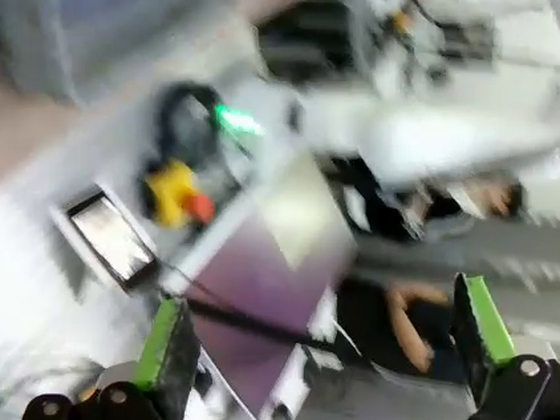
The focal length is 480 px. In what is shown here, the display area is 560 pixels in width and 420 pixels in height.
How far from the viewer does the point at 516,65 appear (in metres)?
3.023

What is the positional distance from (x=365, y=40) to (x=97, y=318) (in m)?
1.590

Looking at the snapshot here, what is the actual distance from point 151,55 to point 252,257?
648mm

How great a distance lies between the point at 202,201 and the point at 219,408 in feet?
1.449

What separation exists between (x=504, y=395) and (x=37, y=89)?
364 mm

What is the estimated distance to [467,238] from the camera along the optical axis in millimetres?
3616

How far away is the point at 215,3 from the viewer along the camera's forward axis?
50.2 cm

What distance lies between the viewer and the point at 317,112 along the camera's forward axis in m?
0.856

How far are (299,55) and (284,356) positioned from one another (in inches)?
60.08

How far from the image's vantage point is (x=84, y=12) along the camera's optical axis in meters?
0.406

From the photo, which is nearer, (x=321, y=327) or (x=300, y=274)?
(x=300, y=274)

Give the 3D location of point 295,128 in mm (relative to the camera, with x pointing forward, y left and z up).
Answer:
(875, -28, 150)

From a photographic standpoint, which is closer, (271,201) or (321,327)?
(271,201)

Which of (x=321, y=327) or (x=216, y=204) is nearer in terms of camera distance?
(x=216, y=204)

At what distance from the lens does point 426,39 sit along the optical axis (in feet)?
8.143

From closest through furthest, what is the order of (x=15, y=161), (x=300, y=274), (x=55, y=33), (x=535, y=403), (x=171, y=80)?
1. (x=535, y=403)
2. (x=55, y=33)
3. (x=15, y=161)
4. (x=171, y=80)
5. (x=300, y=274)

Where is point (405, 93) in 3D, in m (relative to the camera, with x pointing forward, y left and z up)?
(2.388, -0.650, 0.599)

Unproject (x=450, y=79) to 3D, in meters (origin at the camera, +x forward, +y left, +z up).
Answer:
(3.336, -1.270, 0.964)

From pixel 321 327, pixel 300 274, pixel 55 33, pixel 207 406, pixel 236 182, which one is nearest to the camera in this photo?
pixel 55 33

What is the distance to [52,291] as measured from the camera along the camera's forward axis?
2.021ft

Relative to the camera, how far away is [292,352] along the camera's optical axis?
106.6cm

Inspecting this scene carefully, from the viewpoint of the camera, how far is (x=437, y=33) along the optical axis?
2593 millimetres

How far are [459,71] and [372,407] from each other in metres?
2.526
